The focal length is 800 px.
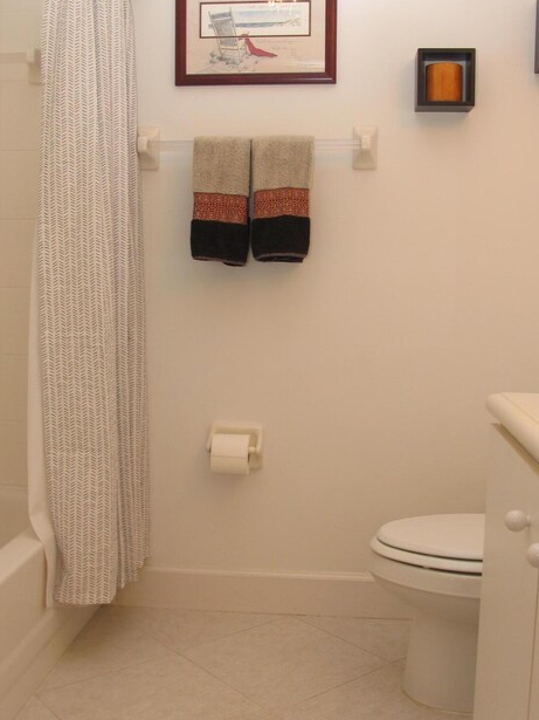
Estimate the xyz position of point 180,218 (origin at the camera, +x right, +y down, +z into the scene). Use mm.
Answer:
(-263, -419, 2367)

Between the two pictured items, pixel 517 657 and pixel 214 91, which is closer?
pixel 517 657

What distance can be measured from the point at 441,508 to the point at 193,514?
75cm

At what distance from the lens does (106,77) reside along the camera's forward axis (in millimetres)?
2041

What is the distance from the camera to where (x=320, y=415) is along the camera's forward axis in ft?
7.81

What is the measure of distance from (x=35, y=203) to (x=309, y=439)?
1.02 m

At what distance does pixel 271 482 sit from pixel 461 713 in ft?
2.74

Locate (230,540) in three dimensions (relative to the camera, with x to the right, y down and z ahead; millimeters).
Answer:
(-118, 551, 2444)

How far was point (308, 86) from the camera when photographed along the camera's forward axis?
2.29 metres

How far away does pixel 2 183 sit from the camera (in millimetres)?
2197

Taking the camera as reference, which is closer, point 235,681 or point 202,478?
point 235,681

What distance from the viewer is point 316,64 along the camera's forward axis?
2274mm

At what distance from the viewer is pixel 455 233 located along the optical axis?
2288 mm

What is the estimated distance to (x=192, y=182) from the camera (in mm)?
2303

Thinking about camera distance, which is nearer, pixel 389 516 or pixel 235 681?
pixel 235 681

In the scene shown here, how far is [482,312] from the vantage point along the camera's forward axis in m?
2.30

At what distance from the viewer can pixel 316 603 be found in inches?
95.3

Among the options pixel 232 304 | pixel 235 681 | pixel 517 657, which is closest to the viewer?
pixel 517 657

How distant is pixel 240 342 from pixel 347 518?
620 millimetres

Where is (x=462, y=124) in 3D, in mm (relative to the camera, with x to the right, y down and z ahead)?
(551, -671, 2261)

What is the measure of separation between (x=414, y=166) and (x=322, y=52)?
418 millimetres

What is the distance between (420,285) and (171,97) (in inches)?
35.9

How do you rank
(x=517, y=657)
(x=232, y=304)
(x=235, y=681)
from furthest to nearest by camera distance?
(x=232, y=304)
(x=235, y=681)
(x=517, y=657)
